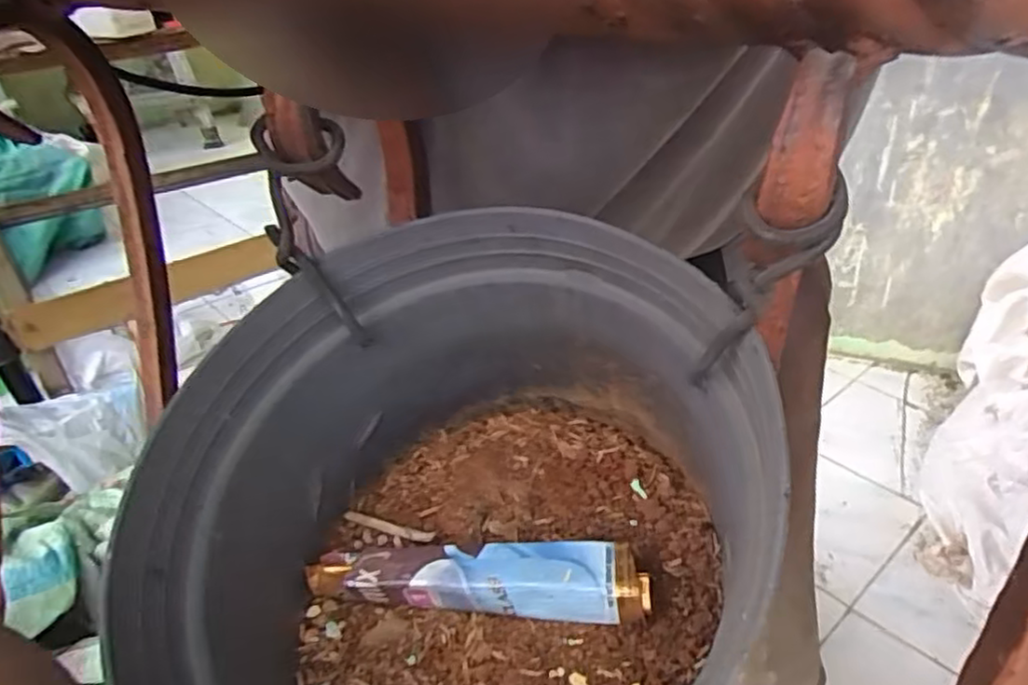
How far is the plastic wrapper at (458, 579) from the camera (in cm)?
19.5
